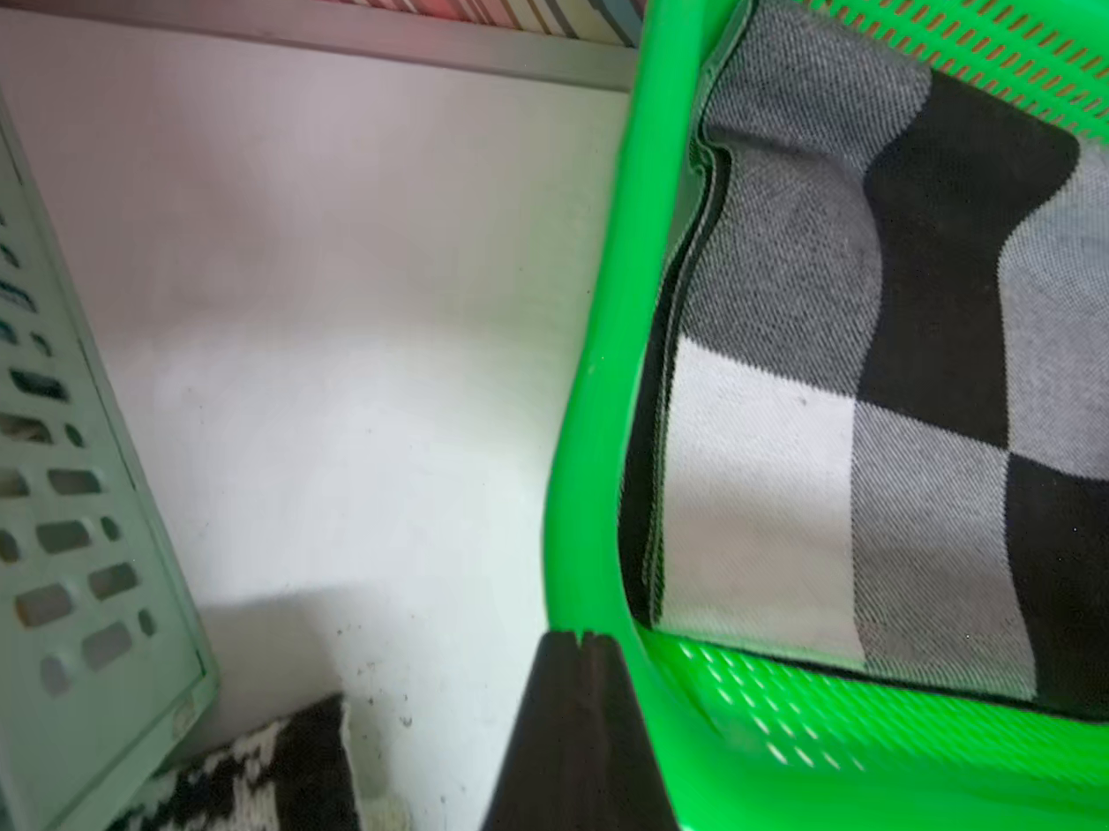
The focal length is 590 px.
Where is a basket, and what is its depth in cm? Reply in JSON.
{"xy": [991, 6], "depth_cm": 19.9}
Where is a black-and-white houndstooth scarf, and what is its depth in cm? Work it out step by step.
Location: (978, 429)
Edges: (951, 689), (1064, 131)
Size in the image = √((1064 − 951)² + (689 − 131)²) = 569 px
Real size ≈ 20.4 cm
Depth = focal length × real size / size in the image = 590 × 20.4 / 569 = 21.2 cm
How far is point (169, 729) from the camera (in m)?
0.14
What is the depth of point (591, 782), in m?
0.06
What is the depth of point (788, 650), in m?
0.19
